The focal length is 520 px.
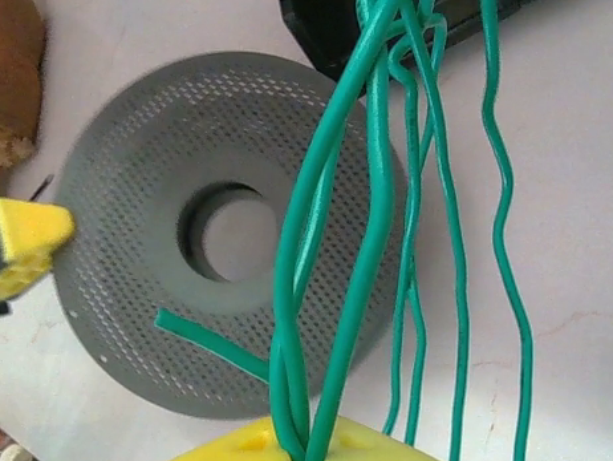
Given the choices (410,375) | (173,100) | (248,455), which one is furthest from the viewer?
(410,375)

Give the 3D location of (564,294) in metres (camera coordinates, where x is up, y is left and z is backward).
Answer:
(-0.034, -0.138, -0.277)

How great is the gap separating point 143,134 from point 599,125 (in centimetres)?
24.5

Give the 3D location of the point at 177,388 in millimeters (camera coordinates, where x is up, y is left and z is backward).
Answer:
(-82, 67, -265)

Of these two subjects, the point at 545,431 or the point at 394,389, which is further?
the point at 394,389

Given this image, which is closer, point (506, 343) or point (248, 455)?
point (248, 455)

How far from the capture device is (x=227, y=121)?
28.2cm

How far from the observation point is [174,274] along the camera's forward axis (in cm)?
27.9

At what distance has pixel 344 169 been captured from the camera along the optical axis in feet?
0.898

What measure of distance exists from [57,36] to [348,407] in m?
0.601

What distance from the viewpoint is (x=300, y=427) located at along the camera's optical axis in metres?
0.080

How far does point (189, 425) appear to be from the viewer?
1.384 feet

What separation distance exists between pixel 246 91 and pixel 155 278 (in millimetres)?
111

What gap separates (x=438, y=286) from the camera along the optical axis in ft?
1.044

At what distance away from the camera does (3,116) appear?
0.614 metres

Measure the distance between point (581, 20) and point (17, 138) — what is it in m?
0.600

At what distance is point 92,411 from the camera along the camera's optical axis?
19.71 inches
